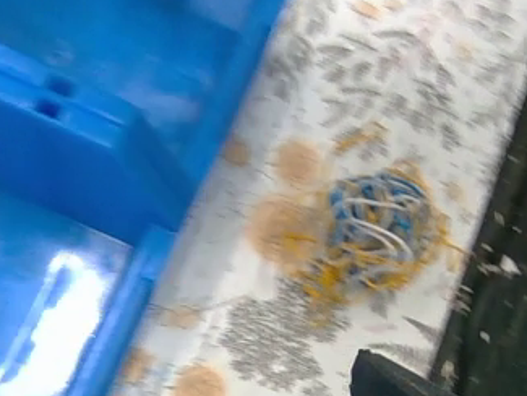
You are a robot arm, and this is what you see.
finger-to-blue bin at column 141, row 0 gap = 312 millimeters
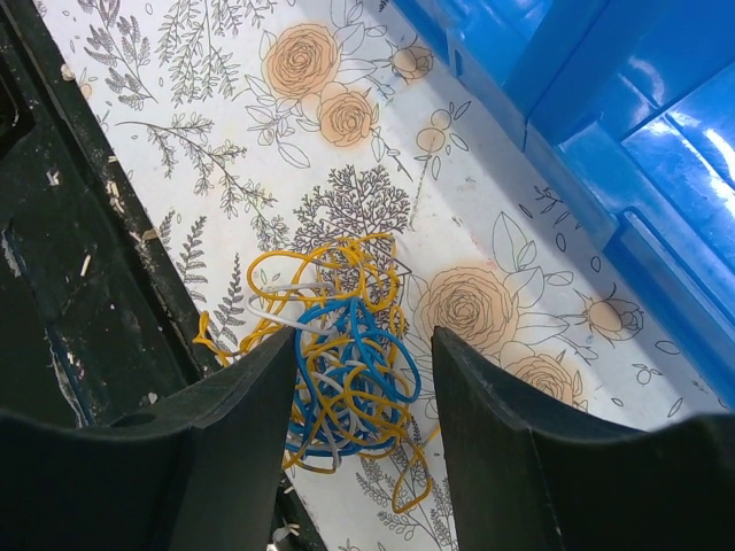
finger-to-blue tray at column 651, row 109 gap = 141 millimeters
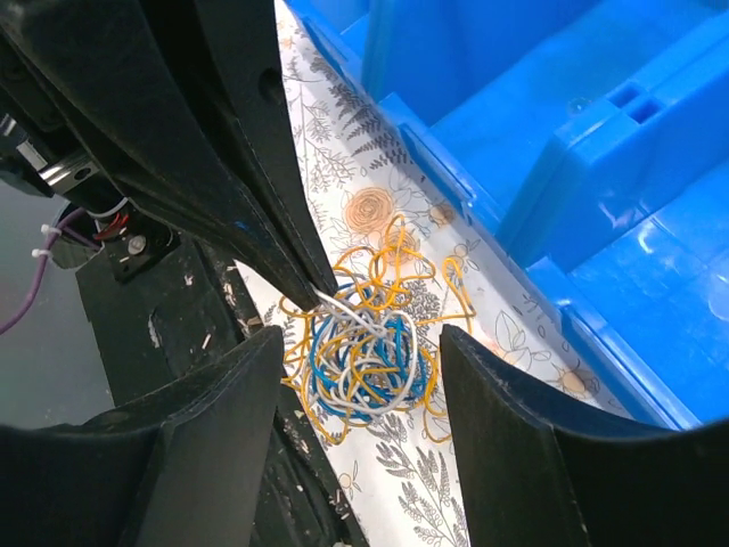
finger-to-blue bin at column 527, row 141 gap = 230 millimeters
